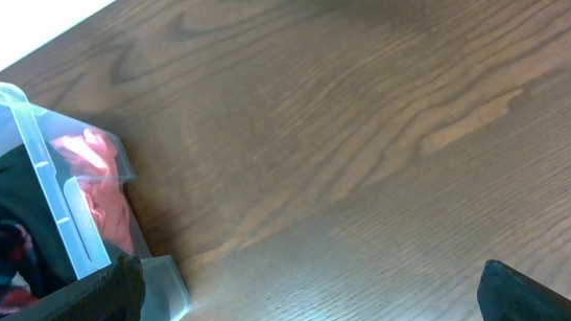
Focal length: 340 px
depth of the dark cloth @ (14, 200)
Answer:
about 0.314 m
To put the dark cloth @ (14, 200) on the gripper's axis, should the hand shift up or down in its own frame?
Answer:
down
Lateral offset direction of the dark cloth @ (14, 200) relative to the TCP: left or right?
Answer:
left
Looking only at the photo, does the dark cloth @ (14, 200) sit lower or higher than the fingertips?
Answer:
higher
